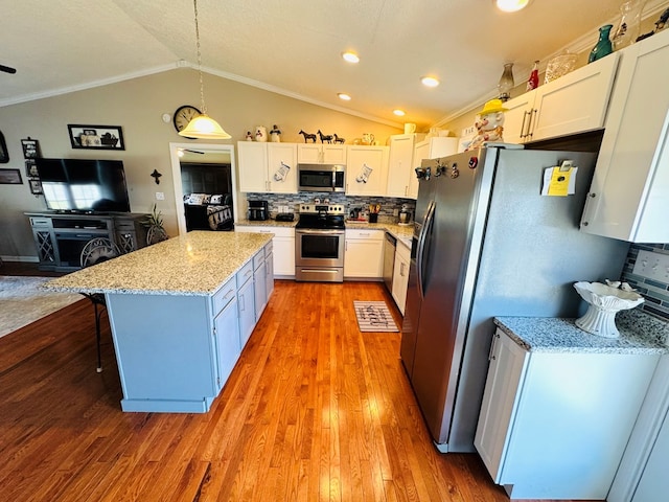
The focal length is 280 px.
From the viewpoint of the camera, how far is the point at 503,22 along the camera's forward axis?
5.16 ft

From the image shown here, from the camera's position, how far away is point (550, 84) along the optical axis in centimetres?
149

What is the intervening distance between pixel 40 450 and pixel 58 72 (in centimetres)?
459

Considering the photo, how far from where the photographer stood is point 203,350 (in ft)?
5.74

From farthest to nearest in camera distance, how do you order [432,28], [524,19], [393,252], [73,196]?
[73,196], [393,252], [432,28], [524,19]

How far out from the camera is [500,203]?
1.30 meters

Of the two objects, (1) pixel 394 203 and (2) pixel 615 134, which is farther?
(1) pixel 394 203

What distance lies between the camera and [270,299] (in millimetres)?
3605

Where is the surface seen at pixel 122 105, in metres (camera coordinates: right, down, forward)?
(-3.25, -2.24, 4.25)

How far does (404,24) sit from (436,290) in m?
1.75

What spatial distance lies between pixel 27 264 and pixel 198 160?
4.49 meters

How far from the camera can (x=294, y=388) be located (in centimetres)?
209

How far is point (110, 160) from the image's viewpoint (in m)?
4.31

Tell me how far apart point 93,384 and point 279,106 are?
4.02 m

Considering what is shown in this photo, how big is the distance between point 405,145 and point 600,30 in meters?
2.70

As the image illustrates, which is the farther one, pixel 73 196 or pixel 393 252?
pixel 73 196

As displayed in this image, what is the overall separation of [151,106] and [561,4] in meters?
4.98

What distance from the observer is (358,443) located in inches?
65.4

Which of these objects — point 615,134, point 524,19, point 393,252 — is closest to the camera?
point 615,134

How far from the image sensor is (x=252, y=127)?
4297 mm

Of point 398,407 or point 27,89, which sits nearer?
point 398,407

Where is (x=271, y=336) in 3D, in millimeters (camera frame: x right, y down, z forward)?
(-634, 854, 2770)

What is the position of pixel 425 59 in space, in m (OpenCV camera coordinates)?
(0.73, -1.54, 2.21)
